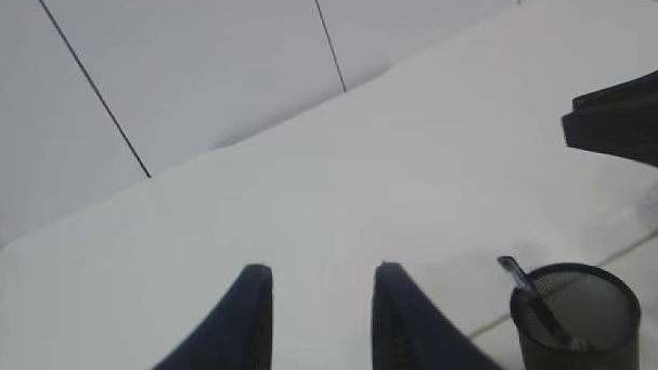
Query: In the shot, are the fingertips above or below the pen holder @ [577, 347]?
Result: above
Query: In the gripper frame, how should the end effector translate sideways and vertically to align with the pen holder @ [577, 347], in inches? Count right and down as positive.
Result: (7.4, 7.6)
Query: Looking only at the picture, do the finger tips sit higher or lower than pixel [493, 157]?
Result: lower
